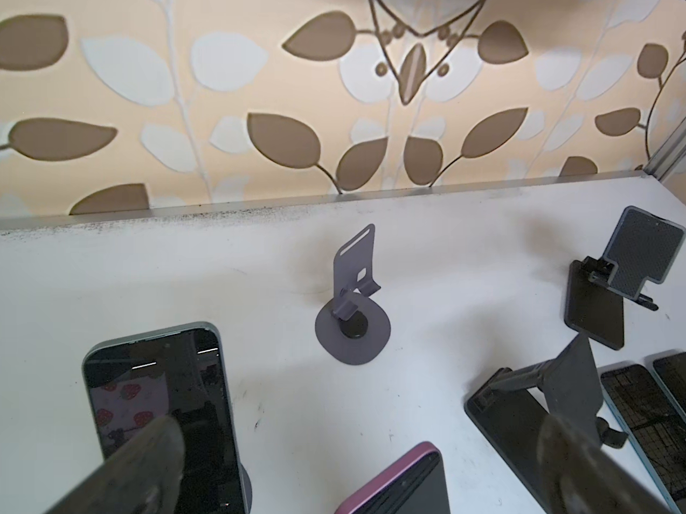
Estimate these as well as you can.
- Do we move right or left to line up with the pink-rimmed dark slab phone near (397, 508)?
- right
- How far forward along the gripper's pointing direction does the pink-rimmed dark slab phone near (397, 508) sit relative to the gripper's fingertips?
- approximately 5.0 centimetres
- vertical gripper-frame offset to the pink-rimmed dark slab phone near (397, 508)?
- down by 12.6 centimetres
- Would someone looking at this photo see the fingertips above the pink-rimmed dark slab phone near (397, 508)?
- yes
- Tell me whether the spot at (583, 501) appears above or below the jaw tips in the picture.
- below
